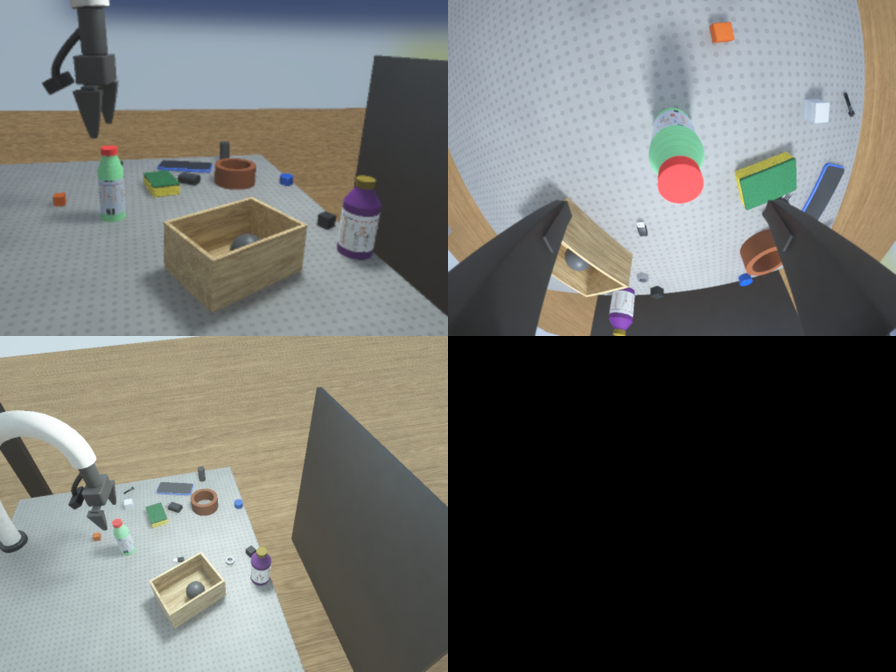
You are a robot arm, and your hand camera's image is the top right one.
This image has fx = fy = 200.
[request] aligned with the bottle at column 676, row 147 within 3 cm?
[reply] Yep
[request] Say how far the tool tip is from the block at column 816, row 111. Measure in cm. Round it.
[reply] 26 cm
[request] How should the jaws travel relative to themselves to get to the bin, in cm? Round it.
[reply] Left: 12 cm, then down: 20 cm, then forward: 12 cm
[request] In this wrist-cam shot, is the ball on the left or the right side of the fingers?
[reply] Left
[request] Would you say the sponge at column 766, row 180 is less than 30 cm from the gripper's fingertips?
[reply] Yep
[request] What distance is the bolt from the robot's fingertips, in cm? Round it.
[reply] 36 cm
